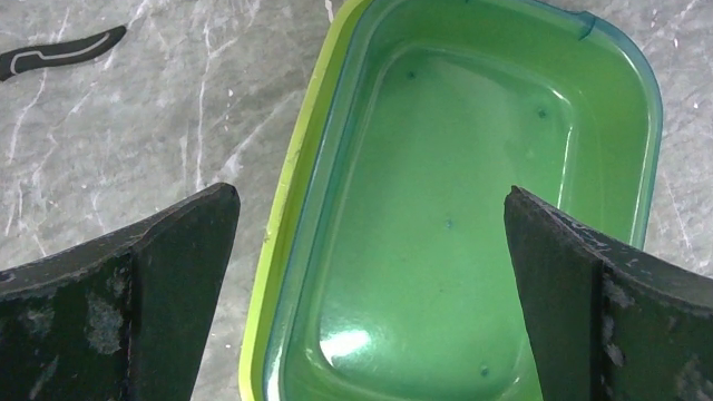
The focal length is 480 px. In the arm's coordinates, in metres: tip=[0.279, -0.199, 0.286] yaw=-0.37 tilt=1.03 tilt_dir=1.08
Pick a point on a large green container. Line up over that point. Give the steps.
Large green container: at (452, 224)
Going straight down, the gripper lands at: (326, 198)
Error right in the picture ≈ 0.118 m
Error up in the picture ≈ -0.021 m
Picture right, in the arm's axes = (cos(yaw), sin(yaw)) = (cos(-0.37), sin(-0.37)) = (0.932, -0.362)
Picture up, in the arm's axes = (-sin(yaw), cos(yaw)) = (0.362, 0.932)
Move = error right · picture right + error up · picture up = 0.118 · (0.932, -0.362) + (-0.021) · (0.362, 0.932) = (0.102, -0.062) m
Goal = tip + move = (0.279, -0.199) + (0.102, -0.062) = (0.381, -0.261) m
Length of the move = √(0.102² + (-0.062)²) = 0.119 m
Lined up before the move (within 0.02 m)? 0.119 ≥ 0.02, so no
